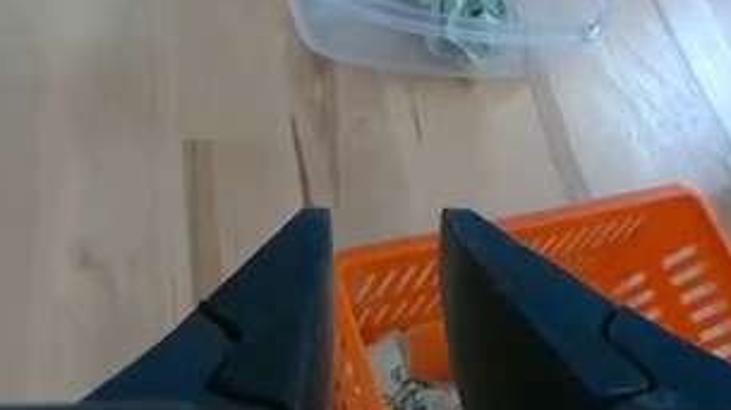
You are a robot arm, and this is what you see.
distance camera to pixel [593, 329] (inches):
3.0
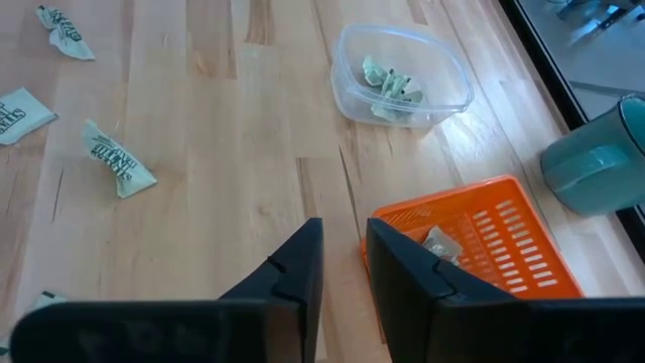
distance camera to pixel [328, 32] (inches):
14.5
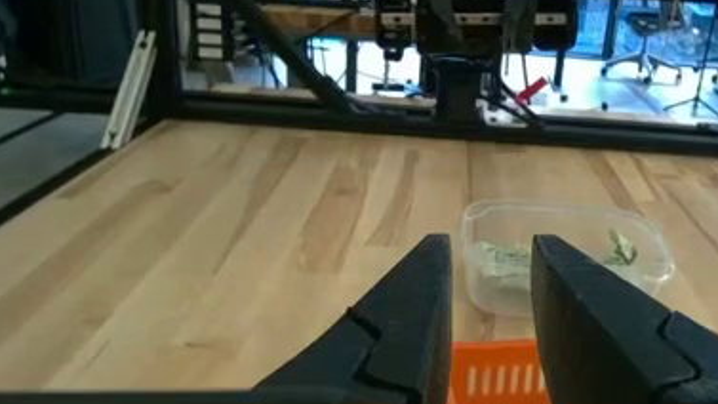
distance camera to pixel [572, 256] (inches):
3.7
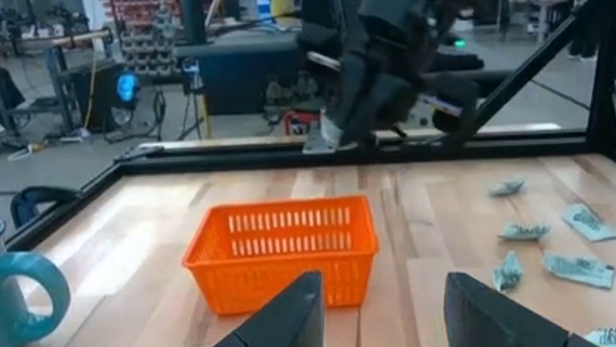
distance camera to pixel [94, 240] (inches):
21.5
